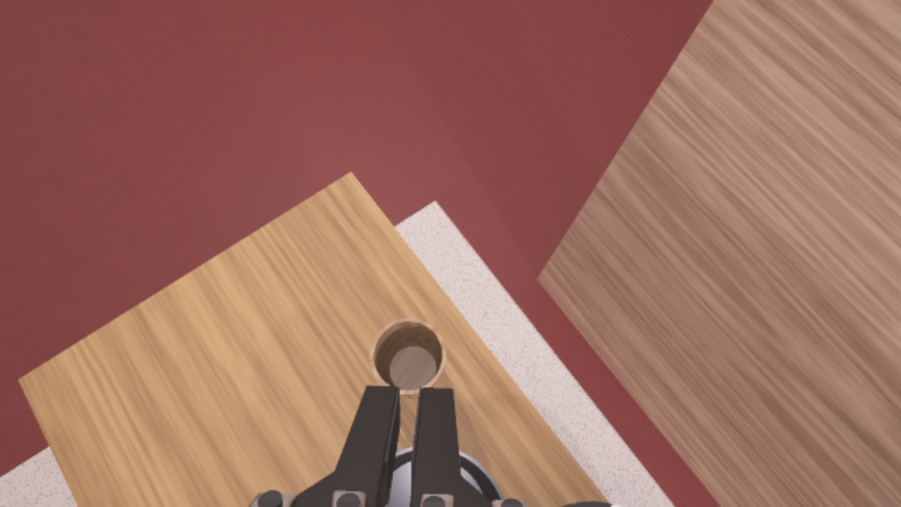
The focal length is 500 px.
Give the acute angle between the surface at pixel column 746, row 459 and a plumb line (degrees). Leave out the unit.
0

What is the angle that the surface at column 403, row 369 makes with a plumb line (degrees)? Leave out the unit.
90

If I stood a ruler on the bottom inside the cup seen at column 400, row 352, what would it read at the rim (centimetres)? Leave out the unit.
7.5

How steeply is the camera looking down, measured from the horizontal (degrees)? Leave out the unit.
70

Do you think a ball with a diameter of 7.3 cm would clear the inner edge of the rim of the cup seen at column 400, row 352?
no

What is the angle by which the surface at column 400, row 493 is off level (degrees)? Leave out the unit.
0

